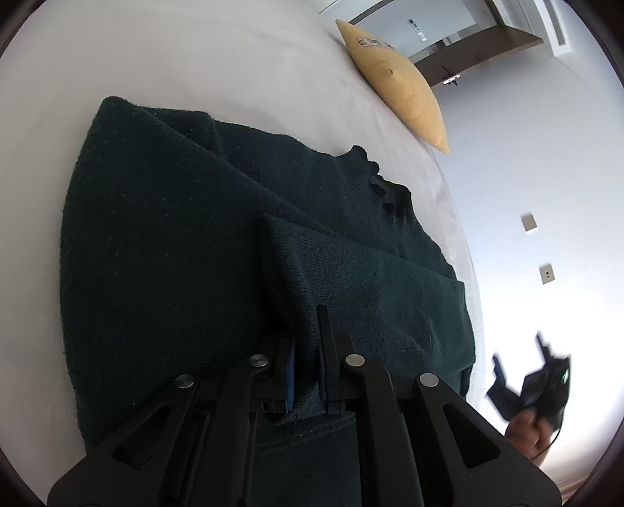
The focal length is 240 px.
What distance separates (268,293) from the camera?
0.11m

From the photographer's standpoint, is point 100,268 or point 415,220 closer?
point 100,268

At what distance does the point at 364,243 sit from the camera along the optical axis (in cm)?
20.2

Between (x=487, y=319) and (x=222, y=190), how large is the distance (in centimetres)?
168.6

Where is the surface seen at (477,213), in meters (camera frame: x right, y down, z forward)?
(1.242, -0.262, 1.389)

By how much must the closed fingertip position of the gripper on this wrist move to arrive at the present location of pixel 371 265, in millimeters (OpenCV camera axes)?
(54, -23, 57)

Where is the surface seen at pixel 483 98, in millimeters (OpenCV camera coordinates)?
(1647, -1393, 1404)

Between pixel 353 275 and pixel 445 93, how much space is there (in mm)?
2626

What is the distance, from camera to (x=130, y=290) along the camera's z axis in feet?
0.25

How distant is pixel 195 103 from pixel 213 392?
0.16m

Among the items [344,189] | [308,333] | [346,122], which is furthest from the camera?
[346,122]

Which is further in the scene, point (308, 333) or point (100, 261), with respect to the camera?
point (308, 333)

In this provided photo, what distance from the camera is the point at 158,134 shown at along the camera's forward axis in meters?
0.09

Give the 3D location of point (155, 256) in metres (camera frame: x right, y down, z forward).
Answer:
(-0.062, 0.003, 0.086)

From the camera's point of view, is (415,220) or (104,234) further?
(415,220)

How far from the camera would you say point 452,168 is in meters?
1.60

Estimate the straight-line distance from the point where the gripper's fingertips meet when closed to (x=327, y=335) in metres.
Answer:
0.04

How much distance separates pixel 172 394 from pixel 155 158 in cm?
9.7

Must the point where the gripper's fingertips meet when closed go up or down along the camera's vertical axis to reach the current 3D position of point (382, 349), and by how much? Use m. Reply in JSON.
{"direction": "down", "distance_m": 0.041}

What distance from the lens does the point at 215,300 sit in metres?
0.10

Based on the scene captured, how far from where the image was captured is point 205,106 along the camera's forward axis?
0.13 m

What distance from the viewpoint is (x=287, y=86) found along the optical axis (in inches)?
8.51

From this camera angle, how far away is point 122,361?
6.5 cm

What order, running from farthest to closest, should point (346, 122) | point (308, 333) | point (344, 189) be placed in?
1. point (346, 122)
2. point (344, 189)
3. point (308, 333)

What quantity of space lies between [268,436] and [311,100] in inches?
12.32

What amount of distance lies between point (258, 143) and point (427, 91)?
0.68 metres

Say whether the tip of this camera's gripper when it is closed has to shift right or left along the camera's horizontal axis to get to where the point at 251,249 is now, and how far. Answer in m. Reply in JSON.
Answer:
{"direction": "left", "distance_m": 0.026}
